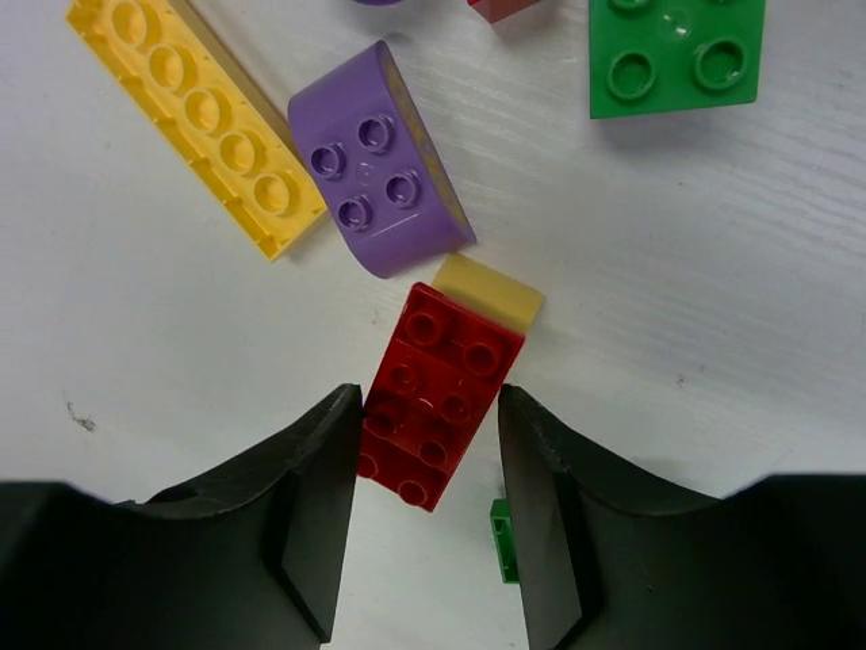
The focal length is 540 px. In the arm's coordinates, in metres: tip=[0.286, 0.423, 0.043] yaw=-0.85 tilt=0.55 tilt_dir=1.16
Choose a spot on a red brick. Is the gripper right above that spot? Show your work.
Red brick: pixel (436, 393)
Where the gripper would land: (428, 397)
Offset right in the image ≈ 0.004 m
Offset up in the image ≈ 0.005 m
Image right, in the arm's axes = (cos(yaw), sin(yaw)) = (cos(-0.85), sin(-0.85)) = (0.660, -0.751)
Image up, in the arm's axes = (-sin(yaw), cos(yaw)) = (0.751, 0.660)
Move = offset right * image right + offset up * image up = 0.004 * (0.660, -0.751) + 0.005 * (0.751, 0.660) = (0.006, 0.000) m
Goal = tip + move = (0.286, 0.423) + (0.006, 0.000) = (0.292, 0.423) m
Distance to move = sqrt(0.006^2 + 0.000^2) = 0.006 m
Lined up (within 0.02 m)? 0.006 < 0.02, so yes
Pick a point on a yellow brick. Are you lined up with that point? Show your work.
Yellow brick: pixel (490, 291)
Where the gripper would land: (428, 397)
Offset right in the image ≈ 0.013 m
Offset up in the image ≈ 0.026 m
Image right, in the arm's axes = (cos(yaw), sin(yaw)) = (cos(-0.85), sin(-0.85)) = (0.660, -0.751)
Image up, in the arm's axes = (-sin(yaw), cos(yaw)) = (0.751, 0.660)
Move = offset right * image right + offset up * image up = 0.013 * (0.660, -0.751) + 0.026 * (0.751, 0.660) = (0.028, 0.007) m
Goal = tip + move = (0.286, 0.423) + (0.028, 0.007) = (0.314, 0.430) m
Distance to move = sqrt(0.028^2 + 0.007^2) = 0.029 m
Lined up (within 0.02 m)? 0.029 >= 0.02, so no
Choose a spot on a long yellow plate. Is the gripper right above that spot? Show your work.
Long yellow plate: pixel (196, 115)
Where the gripper would land: (428, 397)
Offset right in the image ≈ -0.079 m
Offset up in the image ≈ 0.075 m
Image right, in the arm's axes = (cos(yaw), sin(yaw)) = (cos(-0.85), sin(-0.85)) = (0.660, -0.751)
Image up, in the arm's axes = (-sin(yaw), cos(yaw)) = (0.751, 0.660)
Move = offset right * image right + offset up * image up = -0.079 * (0.660, -0.751) + 0.075 * (0.751, 0.660) = (0.004, 0.109) m
Goal = tip + move = (0.286, 0.423) + (0.004, 0.109) = (0.290, 0.532) m
Distance to move = sqrt(0.004^2 + 0.109^2) = 0.109 m
Lined up (within 0.02 m)? 0.109 >= 0.02, so no
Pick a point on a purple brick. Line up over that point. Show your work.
Purple brick: pixel (379, 156)
Where the gripper would land: (428, 397)
Offset right in the image ≈ -0.016 m
Offset up in the image ≈ 0.063 m
Image right, in the arm's axes = (cos(yaw), sin(yaw)) = (cos(-0.85), sin(-0.85)) = (0.660, -0.751)
Image up, in the arm's axes = (-sin(yaw), cos(yaw)) = (0.751, 0.660)
Move = offset right * image right + offset up * image up = -0.016 * (0.660, -0.751) + 0.063 * (0.751, 0.660) = (0.037, 0.054) m
Goal = tip + move = (0.286, 0.423) + (0.037, 0.054) = (0.323, 0.477) m
Distance to move = sqrt(0.037^2 + 0.054^2) = 0.065 m
Already lined up (within 0.02 m)? 0.065 >= 0.02, so no
